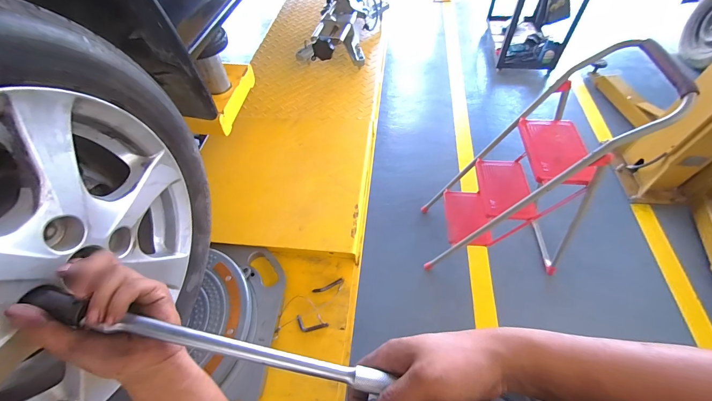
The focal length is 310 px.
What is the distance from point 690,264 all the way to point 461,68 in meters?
1.796

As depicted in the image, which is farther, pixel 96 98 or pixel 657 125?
pixel 657 125

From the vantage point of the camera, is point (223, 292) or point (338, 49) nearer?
point (223, 292)

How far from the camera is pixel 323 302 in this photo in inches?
25.42

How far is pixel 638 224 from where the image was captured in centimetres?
157.4

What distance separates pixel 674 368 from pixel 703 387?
0.016 m

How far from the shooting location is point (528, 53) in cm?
221.0

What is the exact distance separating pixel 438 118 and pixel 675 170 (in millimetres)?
1259

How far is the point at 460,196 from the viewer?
147.2 centimetres

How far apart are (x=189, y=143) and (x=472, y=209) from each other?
1241mm

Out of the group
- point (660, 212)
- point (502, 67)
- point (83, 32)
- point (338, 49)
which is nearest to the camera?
point (83, 32)

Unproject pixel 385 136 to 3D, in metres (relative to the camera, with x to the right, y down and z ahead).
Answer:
(0.206, -0.447, 2.150)

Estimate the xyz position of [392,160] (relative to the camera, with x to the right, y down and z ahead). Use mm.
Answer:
(255, -277, 2121)

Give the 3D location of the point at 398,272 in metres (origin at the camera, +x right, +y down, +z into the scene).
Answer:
(0.209, 0.358, 1.518)

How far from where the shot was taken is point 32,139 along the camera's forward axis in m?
0.289

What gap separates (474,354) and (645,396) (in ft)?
0.397

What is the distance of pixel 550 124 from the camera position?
1.130 metres

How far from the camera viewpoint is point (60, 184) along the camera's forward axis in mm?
312

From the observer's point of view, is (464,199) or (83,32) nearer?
(83,32)

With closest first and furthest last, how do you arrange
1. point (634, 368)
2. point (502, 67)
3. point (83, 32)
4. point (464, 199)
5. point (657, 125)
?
point (634, 368)
point (83, 32)
point (657, 125)
point (464, 199)
point (502, 67)

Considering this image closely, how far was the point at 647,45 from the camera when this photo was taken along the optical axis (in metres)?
0.839

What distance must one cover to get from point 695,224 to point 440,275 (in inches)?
51.56

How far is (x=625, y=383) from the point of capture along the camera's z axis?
23.1cm
